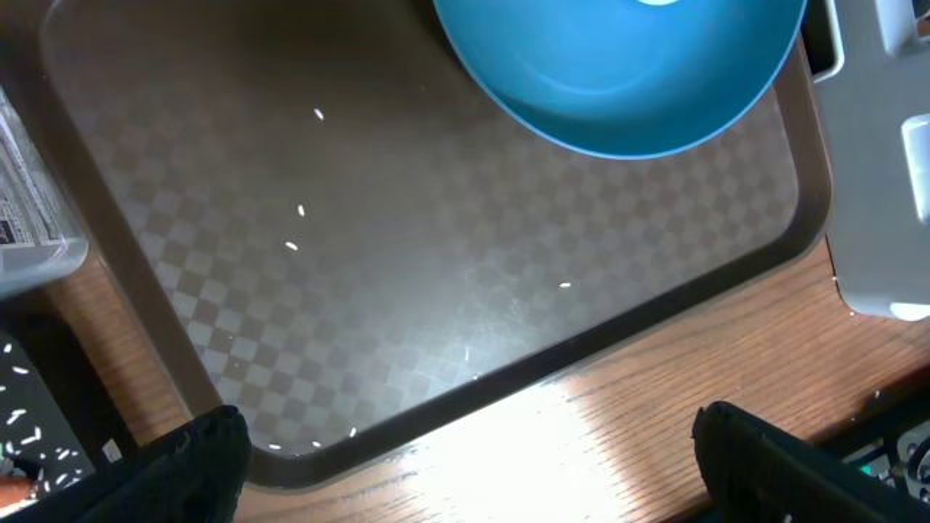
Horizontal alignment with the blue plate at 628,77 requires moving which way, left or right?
right

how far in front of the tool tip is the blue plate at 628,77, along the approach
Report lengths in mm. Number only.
228

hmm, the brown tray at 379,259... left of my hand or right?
left

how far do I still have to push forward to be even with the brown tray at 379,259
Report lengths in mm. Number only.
170

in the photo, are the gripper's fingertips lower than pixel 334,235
yes

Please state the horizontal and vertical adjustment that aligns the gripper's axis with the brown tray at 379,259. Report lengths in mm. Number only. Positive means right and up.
[-50, -44]

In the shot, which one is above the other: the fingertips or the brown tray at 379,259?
the brown tray at 379,259

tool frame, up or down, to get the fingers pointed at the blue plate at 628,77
up

